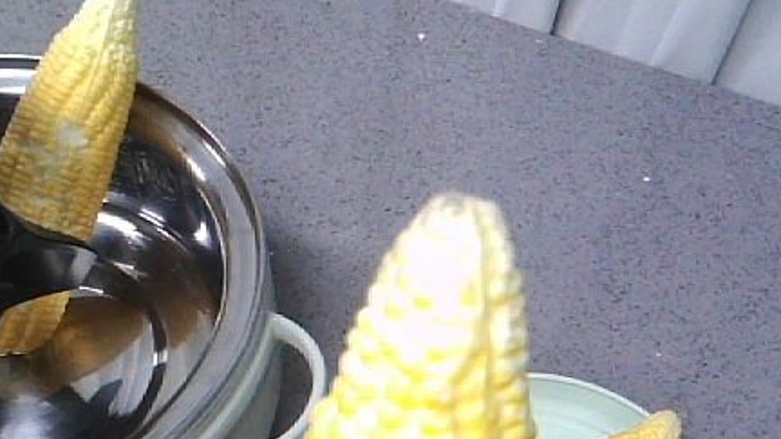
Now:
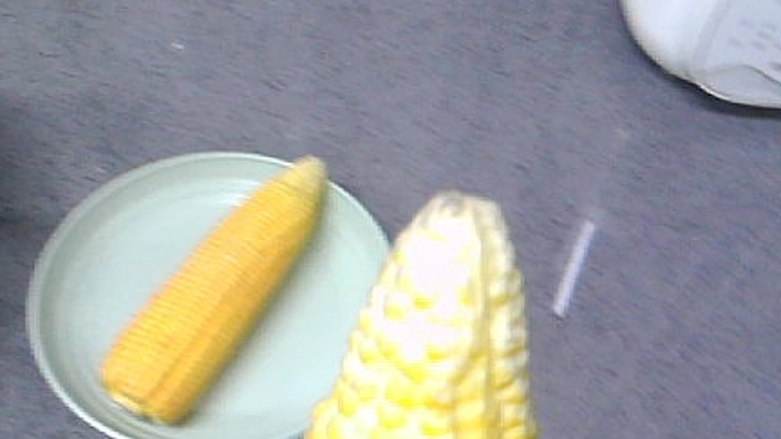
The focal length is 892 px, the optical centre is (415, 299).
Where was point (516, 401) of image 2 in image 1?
moved
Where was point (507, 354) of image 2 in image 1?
moved
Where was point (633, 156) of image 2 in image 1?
out of view
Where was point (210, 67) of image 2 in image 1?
[550, 257]
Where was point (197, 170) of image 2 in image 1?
[537, 389]
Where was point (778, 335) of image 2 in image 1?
out of view
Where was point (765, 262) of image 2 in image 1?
out of view
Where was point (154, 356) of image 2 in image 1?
out of view
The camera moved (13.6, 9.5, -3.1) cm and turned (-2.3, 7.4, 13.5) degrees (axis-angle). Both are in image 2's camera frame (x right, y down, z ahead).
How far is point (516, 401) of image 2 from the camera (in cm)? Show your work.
Same point in image 1: it moved, so can't triangulate
Depth ~ 10.1 cm
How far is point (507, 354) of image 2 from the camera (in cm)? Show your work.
Same point in image 1: it moved, so can't triangulate
Depth ~ 10.6 cm
